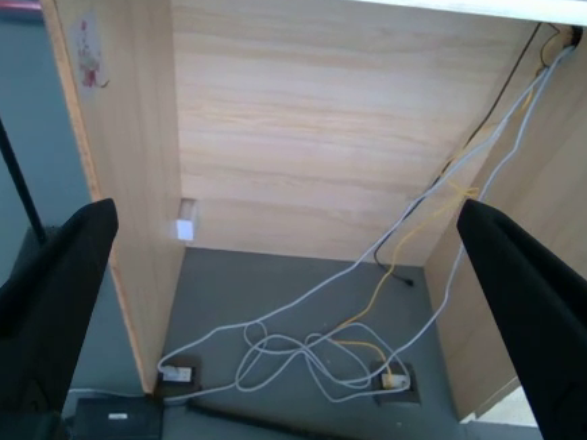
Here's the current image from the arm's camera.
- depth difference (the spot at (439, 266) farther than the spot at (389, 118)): 0.27 m.
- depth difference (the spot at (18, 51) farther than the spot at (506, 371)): 0.75 m.
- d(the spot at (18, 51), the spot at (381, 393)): 1.82 m.
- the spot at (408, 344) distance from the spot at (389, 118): 0.61 m.
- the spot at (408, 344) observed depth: 1.24 m.
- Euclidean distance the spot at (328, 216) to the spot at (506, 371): 0.56 m.
